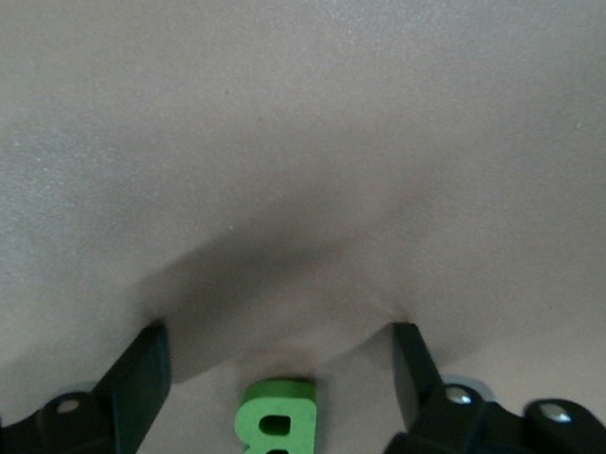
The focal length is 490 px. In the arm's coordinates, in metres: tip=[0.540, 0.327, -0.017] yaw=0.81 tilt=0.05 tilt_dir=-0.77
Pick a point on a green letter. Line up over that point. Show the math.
Green letter: pixel (275, 422)
Where the gripper would land: (280, 341)
Error right in the image ≈ -0.001 m
Error up in the image ≈ -0.020 m
Image right, in the arm's axes = (cos(yaw), sin(yaw)) = (cos(0.81), sin(0.81)) = (0.689, 0.724)
Image up, in the arm's axes = (-sin(yaw), cos(yaw)) = (-0.724, 0.689)
Move = error right × image right + error up × image up = -0.001 × (0.689, 0.724) + (-0.020) × (-0.724, 0.689) = (0.014, -0.015) m
Target = tip + move = (0.540, 0.327) + (0.014, -0.015) = (0.554, 0.312) m
Distance to move = √(0.014² + (-0.015)²) = 0.021 m
Lined up before moving (within 0.02 m)? 0.021 ≥ 0.02, so no
